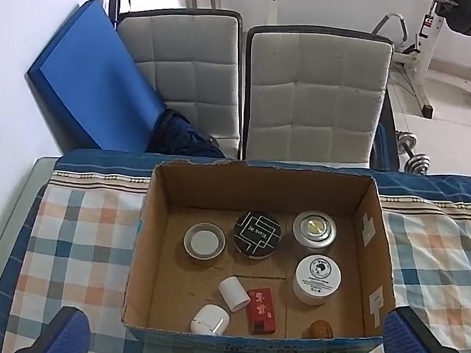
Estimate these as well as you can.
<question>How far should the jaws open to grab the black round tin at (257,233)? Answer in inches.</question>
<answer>about 2.9 in</answer>
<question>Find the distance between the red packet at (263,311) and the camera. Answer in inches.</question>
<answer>about 19.9 in</answer>
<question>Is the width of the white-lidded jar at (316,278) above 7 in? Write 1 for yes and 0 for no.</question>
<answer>0</answer>
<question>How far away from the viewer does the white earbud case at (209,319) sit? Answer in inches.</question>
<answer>about 18.9 in</answer>
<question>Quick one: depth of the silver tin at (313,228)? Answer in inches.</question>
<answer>about 20.8 in</answer>
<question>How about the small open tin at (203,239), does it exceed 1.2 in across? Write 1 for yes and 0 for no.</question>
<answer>1</answer>
